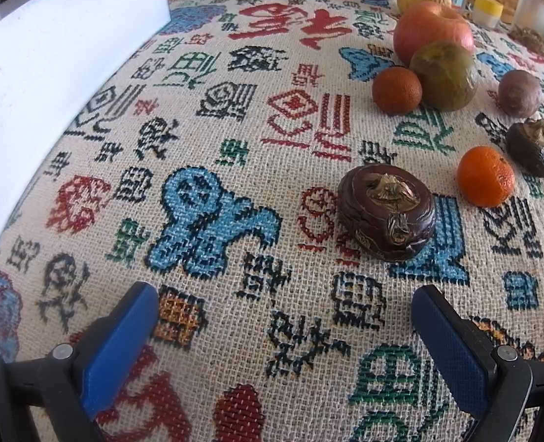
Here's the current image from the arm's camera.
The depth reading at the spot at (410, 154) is 16 cm.
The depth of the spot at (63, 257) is 13 cm.
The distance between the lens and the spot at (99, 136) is 17 cm.
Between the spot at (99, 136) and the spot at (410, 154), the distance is 19 cm.
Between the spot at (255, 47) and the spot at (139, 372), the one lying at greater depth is the spot at (255, 47).
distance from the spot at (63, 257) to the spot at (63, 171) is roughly 6 cm
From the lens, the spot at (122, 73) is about 22 cm away.
